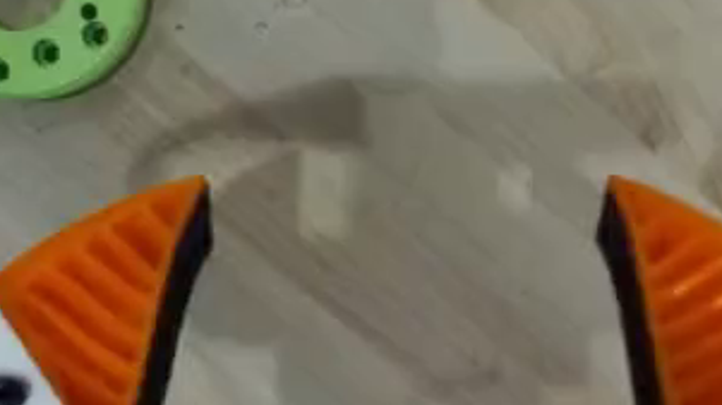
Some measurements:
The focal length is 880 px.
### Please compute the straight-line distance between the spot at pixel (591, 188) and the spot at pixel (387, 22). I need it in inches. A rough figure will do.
4 inches

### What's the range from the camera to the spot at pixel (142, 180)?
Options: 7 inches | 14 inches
14 inches

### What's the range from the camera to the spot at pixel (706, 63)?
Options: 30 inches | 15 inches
15 inches

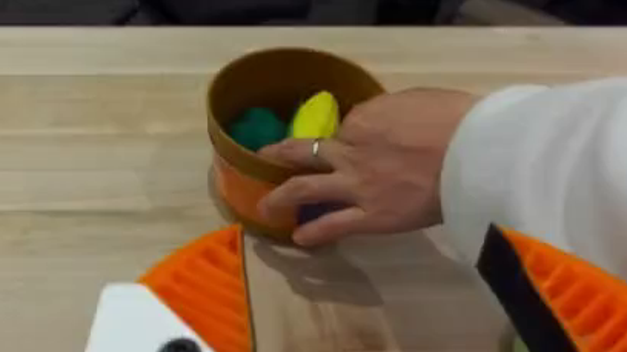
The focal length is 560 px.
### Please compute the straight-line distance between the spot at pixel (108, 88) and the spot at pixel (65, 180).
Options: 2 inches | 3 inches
3 inches

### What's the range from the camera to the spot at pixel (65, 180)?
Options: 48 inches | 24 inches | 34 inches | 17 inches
17 inches

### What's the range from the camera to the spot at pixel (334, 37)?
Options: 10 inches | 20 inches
20 inches

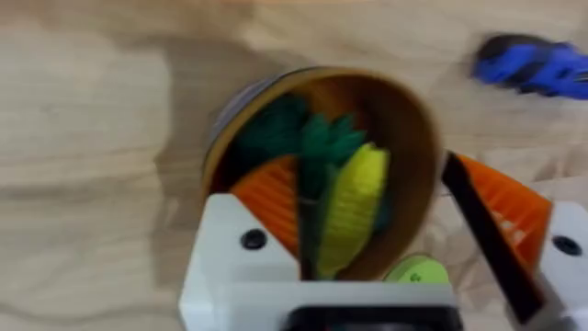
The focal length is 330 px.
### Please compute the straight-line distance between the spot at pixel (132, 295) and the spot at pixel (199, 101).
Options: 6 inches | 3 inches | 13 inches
6 inches

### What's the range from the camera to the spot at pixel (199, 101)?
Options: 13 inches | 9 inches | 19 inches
9 inches

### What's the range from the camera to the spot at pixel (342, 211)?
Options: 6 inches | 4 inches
6 inches

